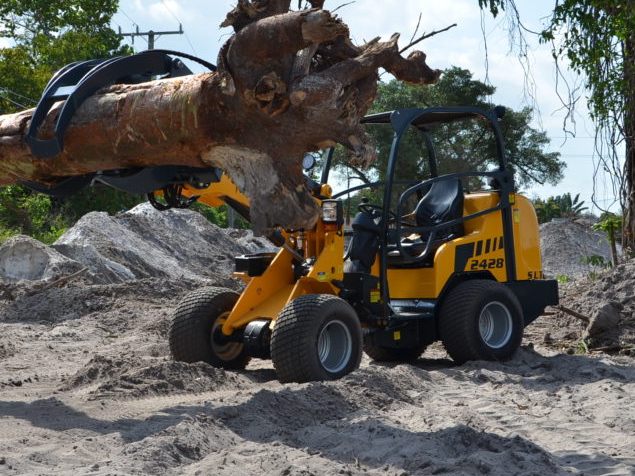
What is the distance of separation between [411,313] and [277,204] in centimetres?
340

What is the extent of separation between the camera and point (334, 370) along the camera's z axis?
7374 mm

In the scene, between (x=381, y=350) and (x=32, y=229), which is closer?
(x=381, y=350)

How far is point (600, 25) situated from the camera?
11.9 m

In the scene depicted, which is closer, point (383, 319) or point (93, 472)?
point (93, 472)

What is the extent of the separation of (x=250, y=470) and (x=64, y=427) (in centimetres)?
164

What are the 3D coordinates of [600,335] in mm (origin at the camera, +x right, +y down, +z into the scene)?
(3222, 1110, 10420)

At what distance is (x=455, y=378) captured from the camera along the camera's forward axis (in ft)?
25.9

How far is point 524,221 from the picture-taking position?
9401mm

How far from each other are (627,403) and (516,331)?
229 cm

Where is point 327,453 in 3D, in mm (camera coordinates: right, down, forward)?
(56, 1234, 5174)

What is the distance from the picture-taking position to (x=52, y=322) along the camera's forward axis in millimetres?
12878

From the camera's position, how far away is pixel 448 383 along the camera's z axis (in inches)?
302

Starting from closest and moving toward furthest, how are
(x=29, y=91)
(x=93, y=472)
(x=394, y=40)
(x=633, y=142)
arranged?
1. (x=93, y=472)
2. (x=394, y=40)
3. (x=633, y=142)
4. (x=29, y=91)

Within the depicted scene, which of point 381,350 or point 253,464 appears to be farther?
point 381,350

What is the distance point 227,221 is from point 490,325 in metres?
32.8

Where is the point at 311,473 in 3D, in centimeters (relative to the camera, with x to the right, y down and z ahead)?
(-3, 121, 463)

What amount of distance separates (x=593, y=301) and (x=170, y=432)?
8084 mm

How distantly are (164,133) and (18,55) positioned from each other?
30.0 m

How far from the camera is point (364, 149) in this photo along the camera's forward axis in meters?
5.49

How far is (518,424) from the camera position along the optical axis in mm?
6148

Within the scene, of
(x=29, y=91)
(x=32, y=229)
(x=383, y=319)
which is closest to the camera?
(x=383, y=319)

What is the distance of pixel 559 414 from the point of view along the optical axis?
21.0 feet
